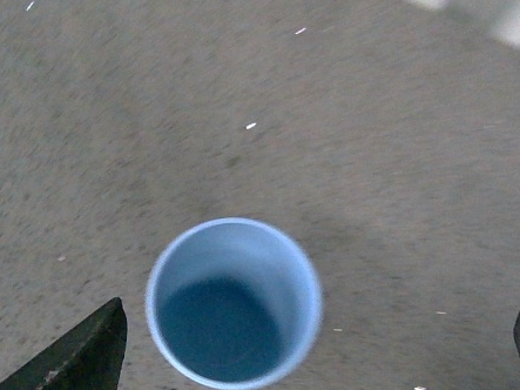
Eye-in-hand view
- claw tip to the empty light-blue cup at [234, 303] distance: 0.22 metres
